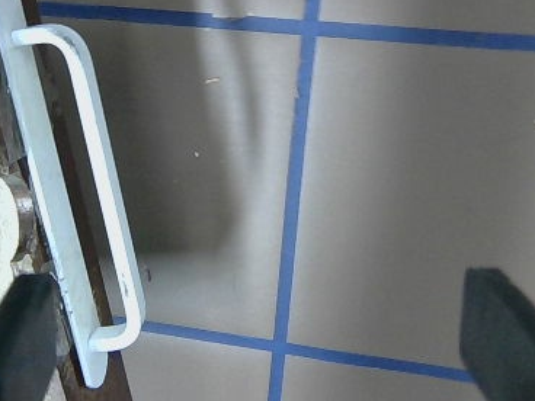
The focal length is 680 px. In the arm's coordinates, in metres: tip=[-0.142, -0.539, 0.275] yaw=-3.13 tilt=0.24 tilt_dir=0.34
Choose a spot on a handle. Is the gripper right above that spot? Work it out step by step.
Handle: pixel (95, 339)
Going straight down, the gripper lands at: (339, 55)
Error right in the picture ~ -0.104 m
Error up in the picture ~ -0.114 m
Picture right, in the arm's axes = (cos(yaw), sin(yaw)) = (cos(-3.13), sin(-3.13)) = (-1.000, -0.012)
Picture up, in the arm's axes = (-sin(yaw), cos(yaw)) = (0.012, -1.000)
Move = error right * picture right + error up * picture up = -0.104 * (-1.000, -0.012) + (-0.114) * (0.012, -1.000) = (0.103, 0.115) m
Goal = tip + move = (-0.142, -0.539) + (0.103, 0.115) = (-0.039, -0.424) m
Distance to move = sqrt(0.103**2 + 0.115**2) = 0.154 m
Lined up (within 0.02 m)? 0.154 >= 0.02, so no
